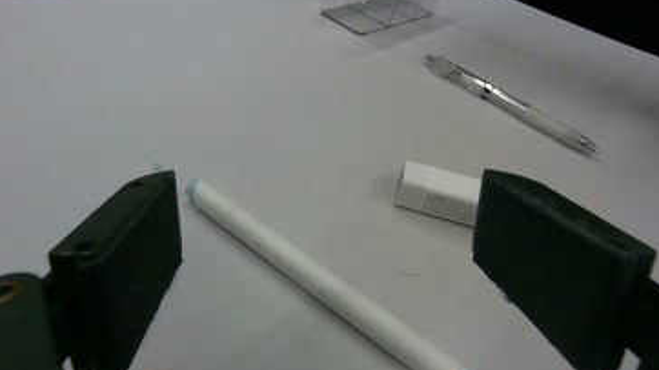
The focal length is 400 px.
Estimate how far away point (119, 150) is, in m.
0.22
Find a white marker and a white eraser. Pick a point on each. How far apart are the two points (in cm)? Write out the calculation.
White marker: pixel (312, 281), depth ≈ 16.6 cm
White eraser: pixel (439, 194), depth ≈ 20.1 cm
Offset in the image plane ≈ 7.5 cm
Depth offset = 20.1 − 16.6 = 3.5 cm
Total distance = √(offset in the image plane² + depth offset²) = √(7.5² + 3.5²) = 8.3 cm
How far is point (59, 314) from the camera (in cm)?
6.1
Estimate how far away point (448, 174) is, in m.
0.21
